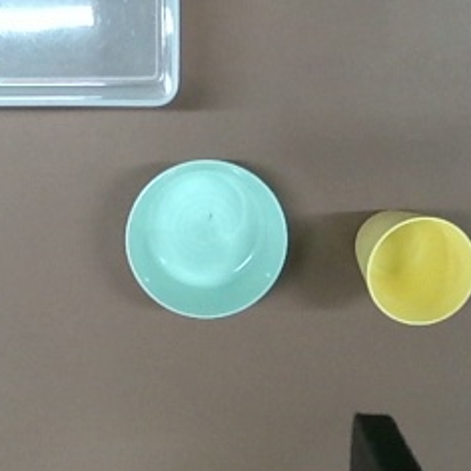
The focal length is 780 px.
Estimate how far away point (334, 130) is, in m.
0.605
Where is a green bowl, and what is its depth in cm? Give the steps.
Pixel: (208, 238)
Opposite edges: (126, 239), (286, 239)
Apparent size = 286 - 126 = 160 px
True size ≈ 12.3 cm
Distance from the camera = focal length · true size / apparent size = 780 · 12.3 / 160 = 60.0 cm
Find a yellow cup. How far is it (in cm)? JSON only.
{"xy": [416, 258], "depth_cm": 58.3}
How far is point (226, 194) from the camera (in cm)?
61.3
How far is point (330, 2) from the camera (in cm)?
59.2
